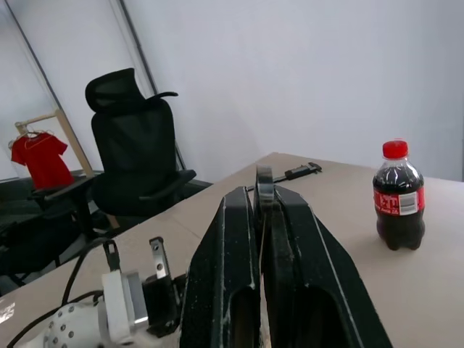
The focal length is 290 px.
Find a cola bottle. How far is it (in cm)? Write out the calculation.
Pixel: (399, 183)
Edge pixels: (396, 140), (400, 246)
Apparent size = sqrt((400 - 396)^2 + (246 - 140)^2) = 106 px
Actual size ≈ 14.5 cm
Depth = focal length * actual size / apparent size = 290 * 14.5 / 106 = 39.7 cm
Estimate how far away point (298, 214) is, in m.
0.073
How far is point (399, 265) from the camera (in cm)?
37.7
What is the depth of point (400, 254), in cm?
39.3
